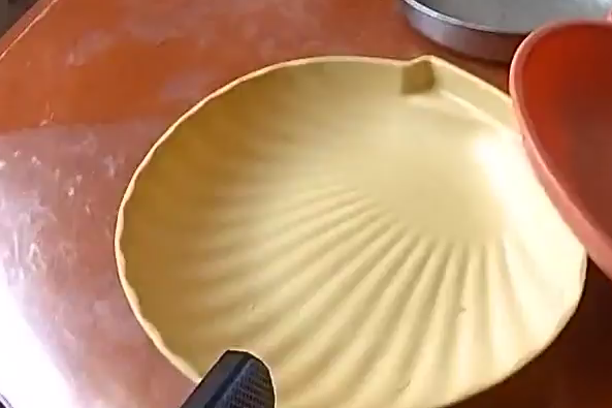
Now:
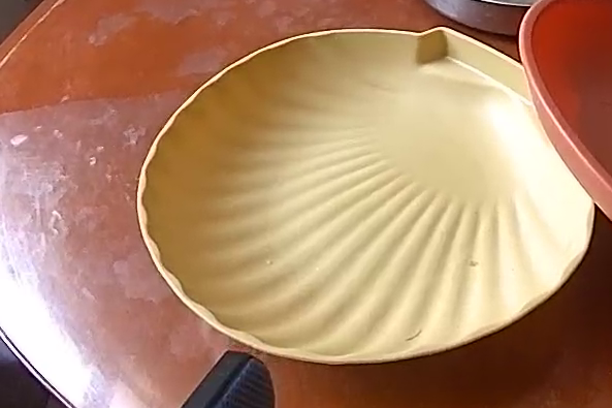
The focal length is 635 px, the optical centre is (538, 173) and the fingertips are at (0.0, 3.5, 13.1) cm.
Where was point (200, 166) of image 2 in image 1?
[180, 202]
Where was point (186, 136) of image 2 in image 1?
[165, 170]
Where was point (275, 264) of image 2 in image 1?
[257, 310]
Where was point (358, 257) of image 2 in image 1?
[343, 303]
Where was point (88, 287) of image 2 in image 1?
[68, 327]
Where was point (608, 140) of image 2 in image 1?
[600, 183]
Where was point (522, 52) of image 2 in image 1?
[512, 87]
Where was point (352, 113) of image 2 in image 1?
[336, 146]
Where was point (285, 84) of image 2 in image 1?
[267, 115]
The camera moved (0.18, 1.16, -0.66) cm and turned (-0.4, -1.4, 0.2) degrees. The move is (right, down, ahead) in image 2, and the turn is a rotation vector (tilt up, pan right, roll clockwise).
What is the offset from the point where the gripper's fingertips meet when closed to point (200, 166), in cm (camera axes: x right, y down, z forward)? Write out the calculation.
In image 1: (180, 202)
Lens distortion: too large to triangulate
Depth ~ 20.0 cm
Right of the camera ~ -11.8 cm
Down from the camera ~ -0.2 cm
Offset = (right, down, depth) - fingertips = (-11.8, -0.2, 20.0) - (0.0, 3.5, 13.1) = (-11.8, -3.7, 6.9) cm
Would the fingertips close on that exact spot? no
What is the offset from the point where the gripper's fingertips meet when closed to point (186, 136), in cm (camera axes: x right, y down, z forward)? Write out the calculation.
In image 1: (165, 170)
Lens distortion: too large to triangulate
Depth ~ 20.1 cm
Right of the camera ~ -12.5 cm
Down from the camera ~ -1.3 cm
Offset = (right, down, depth) - fingertips = (-12.5, -1.3, 20.1) - (0.0, 3.5, 13.1) = (-12.5, -4.8, 7.0) cm
Would the fingertips close on that exact spot? no
